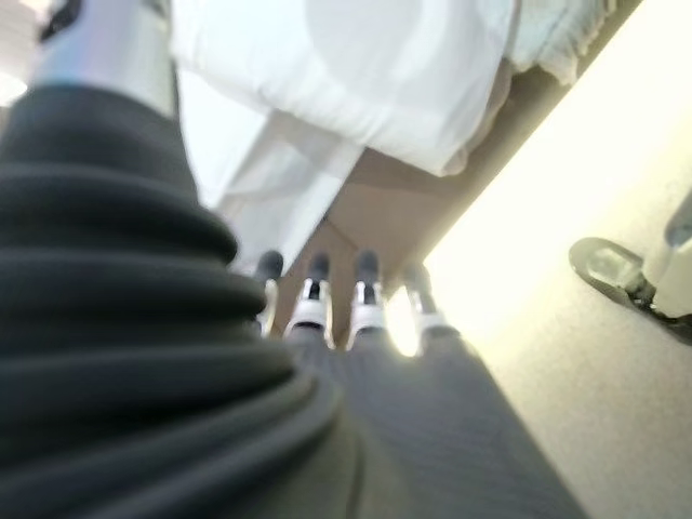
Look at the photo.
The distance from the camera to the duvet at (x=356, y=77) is 33.7 centimeters.
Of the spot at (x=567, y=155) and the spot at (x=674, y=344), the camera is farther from the spot at (x=567, y=155).
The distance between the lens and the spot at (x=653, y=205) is 42.3 centimeters.
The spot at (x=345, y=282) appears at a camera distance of 50.0 centimeters.
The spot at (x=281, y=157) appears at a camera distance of 48.1 centimeters.
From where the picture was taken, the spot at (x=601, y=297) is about 43.6 centimeters away.
